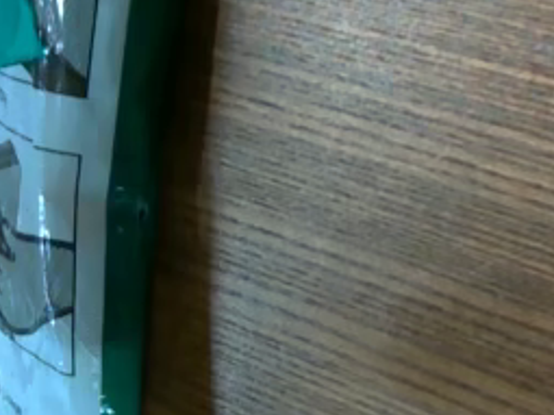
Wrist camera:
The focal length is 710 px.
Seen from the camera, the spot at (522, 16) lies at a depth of 9.8 cm.
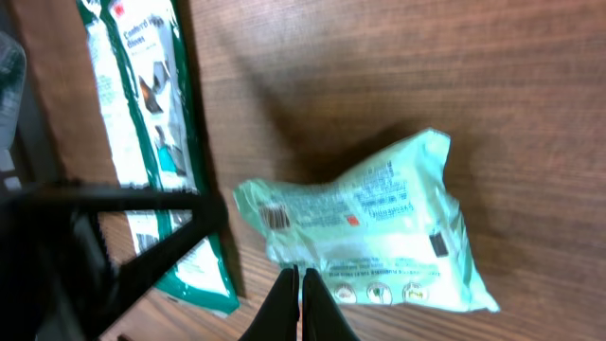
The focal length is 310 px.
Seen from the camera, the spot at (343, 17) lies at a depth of 14.8 cm.
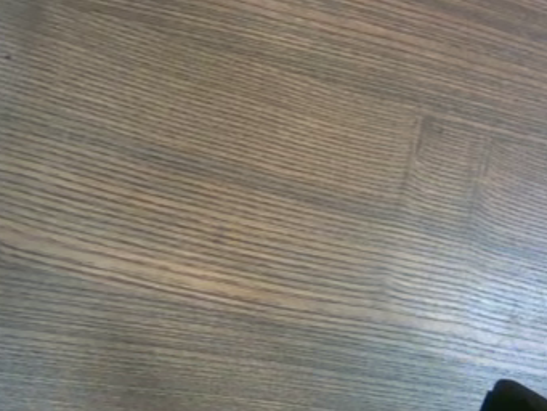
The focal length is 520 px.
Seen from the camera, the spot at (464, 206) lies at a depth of 24.9 cm.
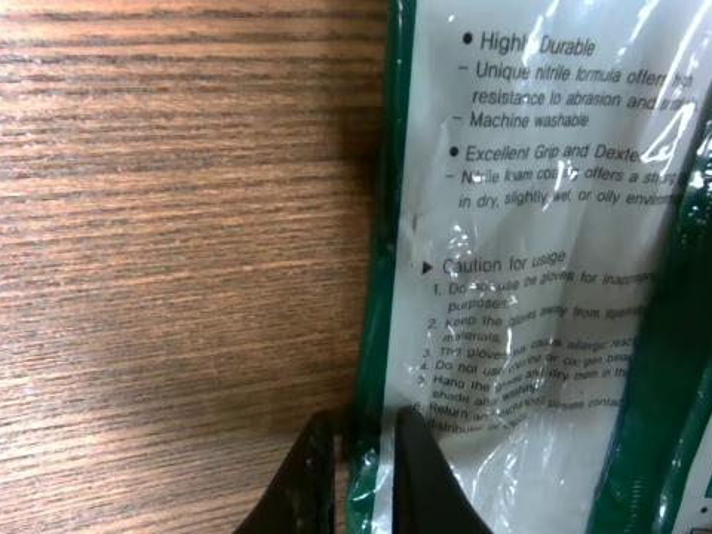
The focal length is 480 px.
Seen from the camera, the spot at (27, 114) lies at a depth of 6.6 cm.
